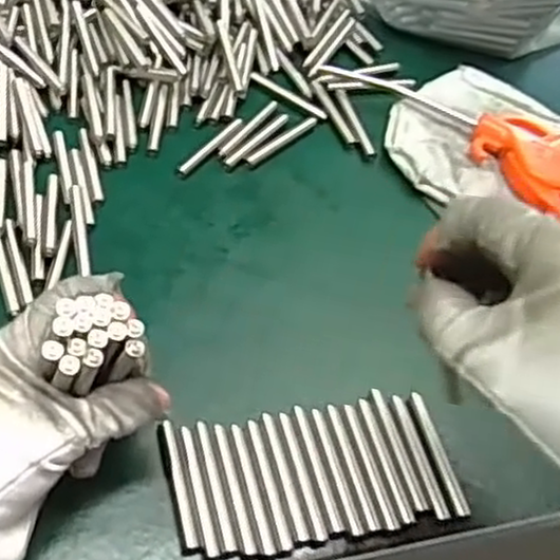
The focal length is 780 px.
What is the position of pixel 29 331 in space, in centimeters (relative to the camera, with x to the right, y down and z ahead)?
(-10.3, 2.1, 31.3)

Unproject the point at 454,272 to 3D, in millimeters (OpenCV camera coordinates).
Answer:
(66, -4, 317)

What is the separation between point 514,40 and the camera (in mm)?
541

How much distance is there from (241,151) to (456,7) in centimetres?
18.0

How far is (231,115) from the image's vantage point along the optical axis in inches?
19.21

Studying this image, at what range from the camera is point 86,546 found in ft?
1.12

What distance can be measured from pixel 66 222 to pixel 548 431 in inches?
10.63

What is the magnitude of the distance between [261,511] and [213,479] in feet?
0.08

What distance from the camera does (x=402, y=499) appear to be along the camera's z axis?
14.56 inches

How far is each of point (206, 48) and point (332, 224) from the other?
0.500 feet

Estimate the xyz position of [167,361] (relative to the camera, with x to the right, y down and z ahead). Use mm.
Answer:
(-57, 40, 390)

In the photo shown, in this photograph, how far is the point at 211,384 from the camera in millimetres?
388

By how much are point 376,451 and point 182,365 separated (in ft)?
0.33

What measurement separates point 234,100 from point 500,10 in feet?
0.60

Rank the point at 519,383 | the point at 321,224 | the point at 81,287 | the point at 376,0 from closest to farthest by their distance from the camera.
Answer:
the point at 519,383
the point at 81,287
the point at 321,224
the point at 376,0

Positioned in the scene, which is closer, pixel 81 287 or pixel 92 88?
pixel 81 287

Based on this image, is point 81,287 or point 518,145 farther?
point 518,145

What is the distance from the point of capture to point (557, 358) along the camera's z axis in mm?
256

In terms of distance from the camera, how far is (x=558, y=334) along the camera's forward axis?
257 mm

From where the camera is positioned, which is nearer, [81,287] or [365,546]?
[81,287]

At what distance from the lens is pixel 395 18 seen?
55.2cm

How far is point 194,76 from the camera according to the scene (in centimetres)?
49.9

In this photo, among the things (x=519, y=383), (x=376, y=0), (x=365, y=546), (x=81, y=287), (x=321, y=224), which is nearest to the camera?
(x=519, y=383)
